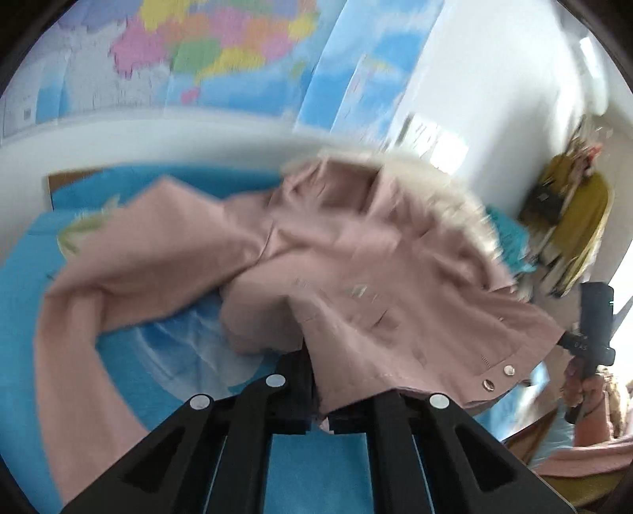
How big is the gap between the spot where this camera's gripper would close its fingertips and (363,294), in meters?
0.157

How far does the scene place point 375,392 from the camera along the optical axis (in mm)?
68

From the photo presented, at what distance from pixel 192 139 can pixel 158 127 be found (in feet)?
0.245

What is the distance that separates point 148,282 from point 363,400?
0.220m

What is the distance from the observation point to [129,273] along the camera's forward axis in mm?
178

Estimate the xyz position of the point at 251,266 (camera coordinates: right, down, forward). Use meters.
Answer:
(-0.063, 0.000, 0.232)

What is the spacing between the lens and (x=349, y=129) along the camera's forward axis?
0.454m

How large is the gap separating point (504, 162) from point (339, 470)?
1.048 meters

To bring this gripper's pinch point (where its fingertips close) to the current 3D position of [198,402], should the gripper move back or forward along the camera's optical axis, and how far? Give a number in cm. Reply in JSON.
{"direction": "back", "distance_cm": 6.8}

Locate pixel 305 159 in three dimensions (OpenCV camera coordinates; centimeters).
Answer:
(-1.9, -18.2, 38.6)

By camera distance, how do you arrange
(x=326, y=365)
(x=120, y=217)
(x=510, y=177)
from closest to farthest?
1. (x=326, y=365)
2. (x=120, y=217)
3. (x=510, y=177)

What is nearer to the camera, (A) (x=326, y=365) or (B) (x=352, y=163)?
(A) (x=326, y=365)

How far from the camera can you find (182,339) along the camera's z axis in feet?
0.661

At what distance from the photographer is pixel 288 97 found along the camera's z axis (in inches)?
14.54

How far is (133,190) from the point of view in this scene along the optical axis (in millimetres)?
336

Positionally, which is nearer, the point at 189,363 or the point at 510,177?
the point at 189,363

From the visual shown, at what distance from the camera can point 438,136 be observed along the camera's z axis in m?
0.500

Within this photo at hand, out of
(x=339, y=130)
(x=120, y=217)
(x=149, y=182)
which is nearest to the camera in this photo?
(x=120, y=217)

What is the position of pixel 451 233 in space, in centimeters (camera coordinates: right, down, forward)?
(26.0, -6.5, 41.5)

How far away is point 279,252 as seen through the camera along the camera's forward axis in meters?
0.254

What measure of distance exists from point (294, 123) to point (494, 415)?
1.910ft

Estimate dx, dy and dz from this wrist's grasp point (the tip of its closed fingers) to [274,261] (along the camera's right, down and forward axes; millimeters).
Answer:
(-41, -41, 110)

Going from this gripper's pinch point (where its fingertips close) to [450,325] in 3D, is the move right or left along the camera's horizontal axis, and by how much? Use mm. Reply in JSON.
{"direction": "right", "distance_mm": 166}

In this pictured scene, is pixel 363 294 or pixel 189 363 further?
pixel 363 294

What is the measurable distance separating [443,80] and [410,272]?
495mm

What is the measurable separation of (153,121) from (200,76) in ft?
0.379

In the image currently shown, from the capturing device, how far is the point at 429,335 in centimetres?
24.4
